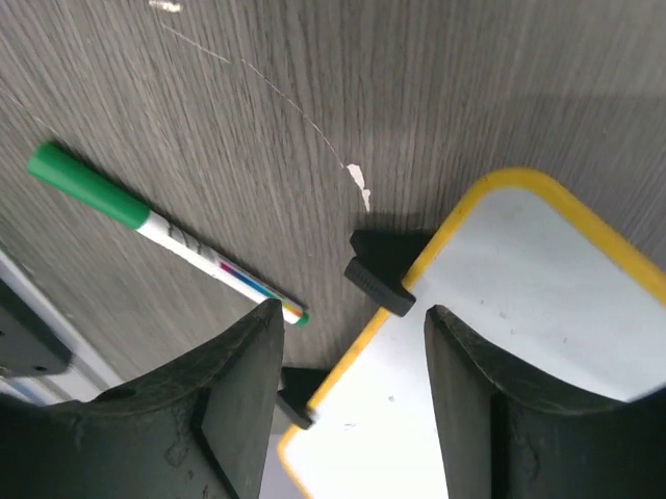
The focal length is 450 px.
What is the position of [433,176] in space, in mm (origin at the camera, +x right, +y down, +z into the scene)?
(40, -29, 178)

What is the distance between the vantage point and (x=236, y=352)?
3.89 inches

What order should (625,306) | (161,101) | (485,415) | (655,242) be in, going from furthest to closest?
1. (655,242)
2. (161,101)
3. (625,306)
4. (485,415)

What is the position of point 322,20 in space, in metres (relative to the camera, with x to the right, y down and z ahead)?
(-0.003, -0.067, 0.132)

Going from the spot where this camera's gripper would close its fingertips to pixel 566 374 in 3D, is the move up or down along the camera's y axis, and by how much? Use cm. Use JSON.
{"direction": "down", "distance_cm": 2.4}

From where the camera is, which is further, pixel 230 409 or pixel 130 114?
pixel 130 114

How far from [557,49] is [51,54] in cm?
15.5

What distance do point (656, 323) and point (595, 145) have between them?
0.08 meters

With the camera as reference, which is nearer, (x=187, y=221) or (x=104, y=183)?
(x=104, y=183)

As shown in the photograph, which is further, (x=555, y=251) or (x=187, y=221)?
(x=187, y=221)

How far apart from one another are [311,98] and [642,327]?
12.6cm

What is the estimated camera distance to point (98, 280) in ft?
0.72

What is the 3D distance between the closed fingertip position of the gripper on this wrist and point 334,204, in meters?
0.06

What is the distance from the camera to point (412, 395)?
8.43 inches

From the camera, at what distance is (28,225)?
191 mm

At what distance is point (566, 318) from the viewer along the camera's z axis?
0.475 feet

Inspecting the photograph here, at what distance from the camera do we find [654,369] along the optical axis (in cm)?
13.0

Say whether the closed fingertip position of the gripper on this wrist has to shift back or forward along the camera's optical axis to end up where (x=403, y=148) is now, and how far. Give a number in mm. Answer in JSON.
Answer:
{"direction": "forward", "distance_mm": 19}

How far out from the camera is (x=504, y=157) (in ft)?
0.57

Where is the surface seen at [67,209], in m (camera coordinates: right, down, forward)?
(-0.105, -0.016, 0.185)

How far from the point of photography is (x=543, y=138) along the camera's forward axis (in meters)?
0.17

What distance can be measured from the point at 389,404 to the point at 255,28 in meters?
0.18

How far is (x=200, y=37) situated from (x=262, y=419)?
0.11 metres

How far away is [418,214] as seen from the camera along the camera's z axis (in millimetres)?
194

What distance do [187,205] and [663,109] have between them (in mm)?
185

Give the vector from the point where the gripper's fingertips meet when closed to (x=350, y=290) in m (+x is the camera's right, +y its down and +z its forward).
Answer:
(0.002, 0.001, 0.086)

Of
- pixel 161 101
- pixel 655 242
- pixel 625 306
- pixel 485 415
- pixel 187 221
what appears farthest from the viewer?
pixel 655 242
